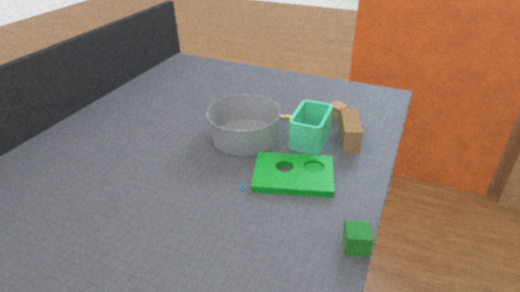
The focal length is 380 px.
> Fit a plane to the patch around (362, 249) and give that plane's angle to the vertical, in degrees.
around 0°
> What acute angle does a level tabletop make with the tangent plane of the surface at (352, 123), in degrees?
around 0°
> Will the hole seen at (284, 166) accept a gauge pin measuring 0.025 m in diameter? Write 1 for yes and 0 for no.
1
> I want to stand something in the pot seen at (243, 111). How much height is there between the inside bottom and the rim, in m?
around 0.065 m
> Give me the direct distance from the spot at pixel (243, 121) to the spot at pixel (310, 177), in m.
around 0.272 m
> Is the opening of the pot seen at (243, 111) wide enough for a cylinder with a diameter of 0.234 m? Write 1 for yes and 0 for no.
0
